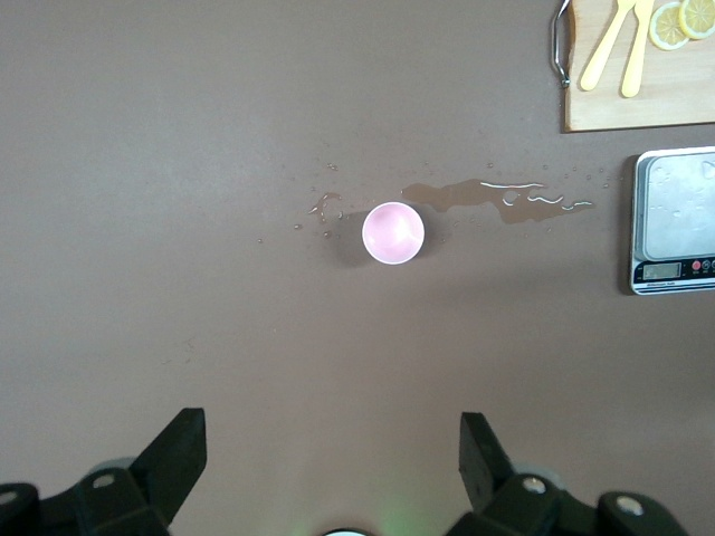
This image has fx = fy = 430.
Quick one: depth of point <120, 200>? Measure in cm. Leave out the unit. -> 59.9
In this picture, how far from the camera is point <193, 222>? Measure in cm. Leave out the unit. -> 60.9
Work out how far point <277, 507> is from the camera's viewpoint. Measure in cm. Leave out the unit. -> 70.2
How far from point <277, 507> is point <120, 200>? Measure in cm. Leave out the unit. -> 53.4
I'd like to know the distance between point <193, 222> and point <164, 264>. Measure in cm. Leave out the unit. -> 7.5
Find the distance between point <164, 264> and the camera. Measure in cm. Leave out the unit. -> 61.9
camera to point <447, 168> distance pls
Measure in cm. Leave out the unit. -> 60.5
How far back from the lens is point <237, 324>? Measure in cm. Leave out the unit. -> 63.9
